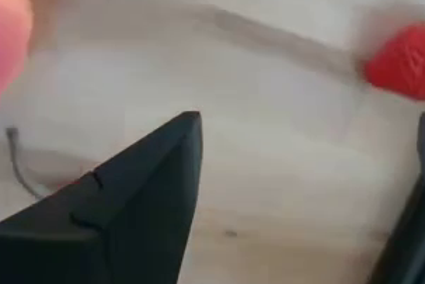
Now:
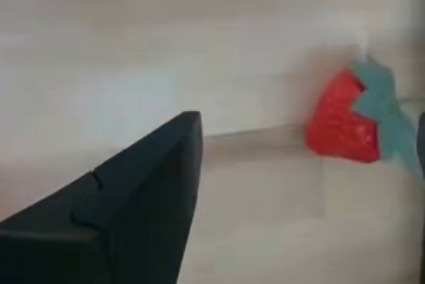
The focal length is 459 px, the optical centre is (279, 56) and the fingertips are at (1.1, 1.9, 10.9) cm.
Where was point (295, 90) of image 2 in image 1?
[368, 25]
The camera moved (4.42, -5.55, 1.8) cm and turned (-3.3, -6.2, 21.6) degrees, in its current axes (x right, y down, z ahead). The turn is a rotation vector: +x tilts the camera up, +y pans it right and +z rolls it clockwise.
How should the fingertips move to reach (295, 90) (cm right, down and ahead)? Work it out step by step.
Match in image 1: (368, 25)
Lens distortion: small
With the camera's turn undone = (368, 25) rotated by (3.3, 6.2, -21.6) degrees = (397, -43)
Disparity in y = -43 − 90 = -133 px
Pixels from centre = -43 − 56 = -99 px
Depth = (focal length × move down − pixels from centre × move ahead) / disparity = (459 × (-5.55) − (-99) × 1.8) / (-133) = (-2547.45 − (-178.2)) / (-133) = -2369.25 / (-133) = 17.8 cm
Right of the camera = (x − centre x) × depth / focal length = (295 − 279) × 17.8 / 459 = 0.6 cm
Down from the camera = (y − centre y) × depth / focal length = (90 − 56) × 17.8 / 459 = 1.3 cm
Offset = (right, down, depth) − fingertips = (0.6, 1.3, 17.8) − (1.1, 1.9, 10.9) = (-0.5, -0.6, 6.9) cm
Between the fingers? no
